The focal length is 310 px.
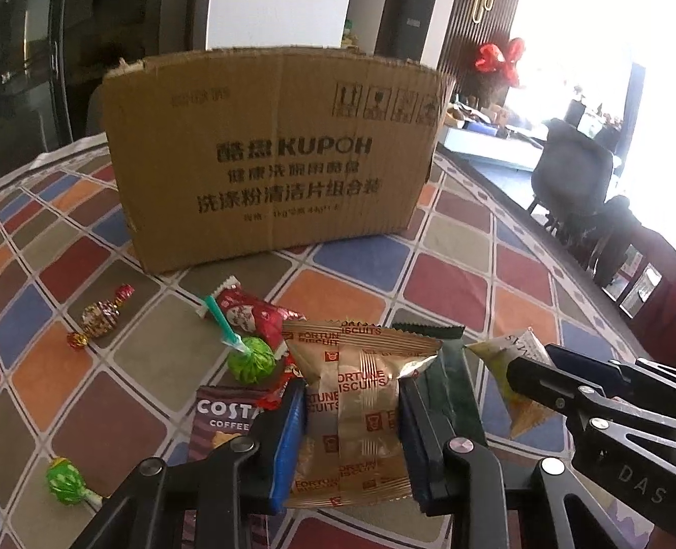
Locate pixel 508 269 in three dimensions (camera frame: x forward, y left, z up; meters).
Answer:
(0.279, -0.168, 0.009)

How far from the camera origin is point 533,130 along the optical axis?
268.2 centimetres

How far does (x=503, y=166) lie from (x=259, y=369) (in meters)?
3.07

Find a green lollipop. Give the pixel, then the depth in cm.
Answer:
[250, 359], 15.3 cm

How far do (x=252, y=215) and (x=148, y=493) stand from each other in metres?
0.19

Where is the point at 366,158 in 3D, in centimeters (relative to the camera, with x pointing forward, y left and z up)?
(21.1, -2.0, 8.3)

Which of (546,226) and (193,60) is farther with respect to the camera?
(546,226)

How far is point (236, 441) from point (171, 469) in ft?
0.07

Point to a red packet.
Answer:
(252,315)

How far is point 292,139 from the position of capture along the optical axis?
182mm

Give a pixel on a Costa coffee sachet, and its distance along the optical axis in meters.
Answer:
(222, 420), 0.140 meters

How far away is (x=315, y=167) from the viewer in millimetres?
203

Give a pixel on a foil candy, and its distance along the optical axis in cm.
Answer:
(97,315), 16.1 cm

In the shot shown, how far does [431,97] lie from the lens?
0.19 meters

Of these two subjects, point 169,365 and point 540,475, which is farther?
point 169,365

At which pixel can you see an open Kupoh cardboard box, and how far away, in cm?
(273, 155), 18.5 cm

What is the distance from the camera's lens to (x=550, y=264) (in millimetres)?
301

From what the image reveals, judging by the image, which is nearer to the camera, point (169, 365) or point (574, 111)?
point (169, 365)

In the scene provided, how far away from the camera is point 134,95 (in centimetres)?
12.1

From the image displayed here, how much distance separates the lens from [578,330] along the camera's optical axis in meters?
0.23

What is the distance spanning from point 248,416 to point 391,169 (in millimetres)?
193

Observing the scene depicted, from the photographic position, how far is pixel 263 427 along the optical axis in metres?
0.09
